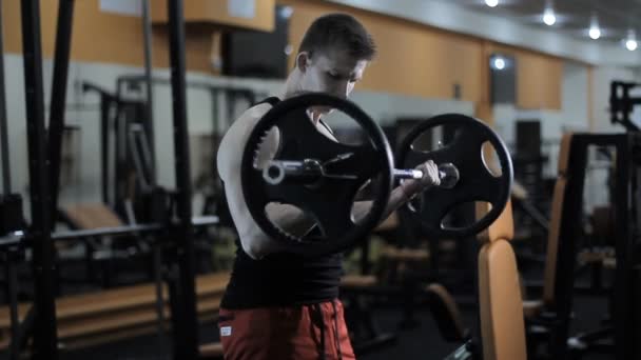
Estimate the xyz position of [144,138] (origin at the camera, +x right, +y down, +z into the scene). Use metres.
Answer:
(-1.29, -0.31, 6.54)

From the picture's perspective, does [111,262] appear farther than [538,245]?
No

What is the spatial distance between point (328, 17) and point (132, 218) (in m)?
4.81

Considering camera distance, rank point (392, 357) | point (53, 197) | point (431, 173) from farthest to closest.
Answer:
1. point (392, 357)
2. point (53, 197)
3. point (431, 173)

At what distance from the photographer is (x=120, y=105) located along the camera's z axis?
666 cm

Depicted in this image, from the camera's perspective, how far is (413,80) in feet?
31.2

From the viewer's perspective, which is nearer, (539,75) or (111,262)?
(111,262)

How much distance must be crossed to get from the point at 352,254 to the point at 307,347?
18.5 feet

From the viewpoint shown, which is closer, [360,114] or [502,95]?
[360,114]

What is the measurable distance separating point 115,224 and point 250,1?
2.04 metres

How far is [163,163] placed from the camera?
23.6 ft

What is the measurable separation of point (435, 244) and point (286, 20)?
2479mm

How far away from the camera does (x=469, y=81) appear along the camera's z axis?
10688 millimetres

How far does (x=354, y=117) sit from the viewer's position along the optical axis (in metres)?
1.25

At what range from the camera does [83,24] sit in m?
5.13

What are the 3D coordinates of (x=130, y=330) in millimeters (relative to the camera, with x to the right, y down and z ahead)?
(-1214, 959, 5664)

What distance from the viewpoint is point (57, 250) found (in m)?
6.27

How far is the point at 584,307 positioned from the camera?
679 centimetres

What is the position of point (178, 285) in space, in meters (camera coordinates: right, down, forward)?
(-0.61, 0.45, 3.81)

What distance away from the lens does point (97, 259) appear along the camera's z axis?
20.5ft

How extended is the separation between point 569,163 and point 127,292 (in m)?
3.45

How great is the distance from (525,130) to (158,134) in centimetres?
618

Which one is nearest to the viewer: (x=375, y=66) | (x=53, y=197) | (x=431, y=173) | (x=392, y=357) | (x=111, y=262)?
(x=431, y=173)
